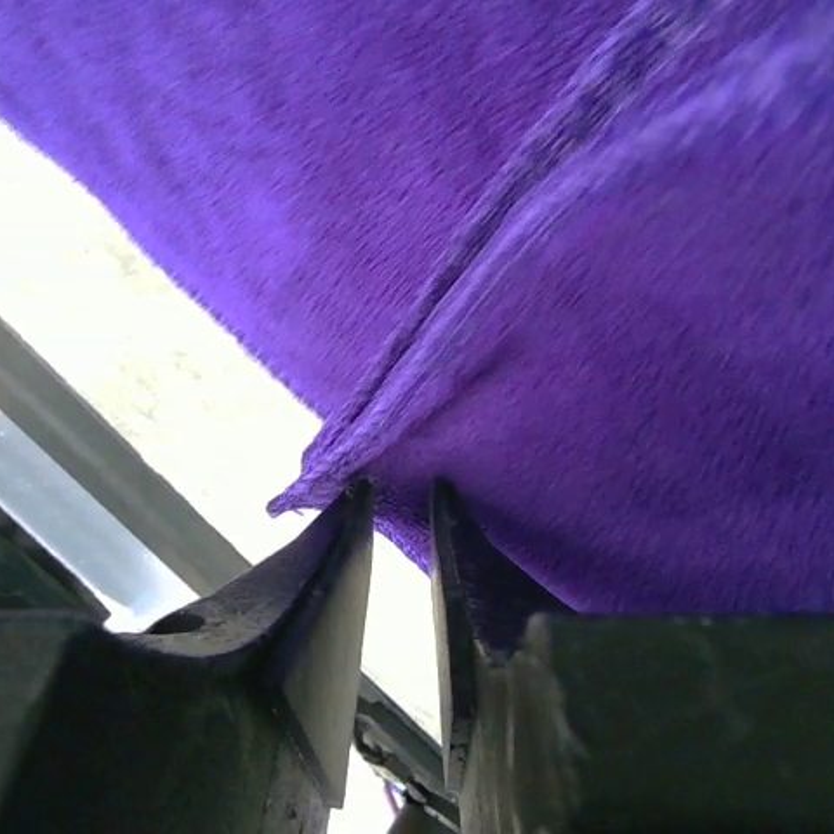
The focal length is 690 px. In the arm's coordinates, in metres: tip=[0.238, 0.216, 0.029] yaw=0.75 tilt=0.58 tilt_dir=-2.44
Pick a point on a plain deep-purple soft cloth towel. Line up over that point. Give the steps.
Plain deep-purple soft cloth towel: pixel (612, 264)
Where the gripper would land: (399, 498)
Gap right in the picture ≈ 0.032 m
Gap up in the picture ≈ 0.069 m
Picture right, in the arm's axes = (cos(yaw), sin(yaw)) = (cos(0.75), sin(0.75)) = (0.732, 0.682)
Picture up, in the arm's axes = (-sin(yaw), cos(yaw)) = (-0.682, 0.732)
Move = gap right × picture right + gap up × picture up = 0.032 × (0.732, 0.682) + 0.069 × (-0.682, 0.732) = (-0.024, 0.072) m
New position = tip + move = (0.238, 0.216) + (-0.024, 0.072) = (0.214, 0.288) m
Distance to move = √((-0.024)² + 0.072²) = 0.076 m
Lined up to begin with (within 0.02 m)? 0.076 ≥ 0.02, so no
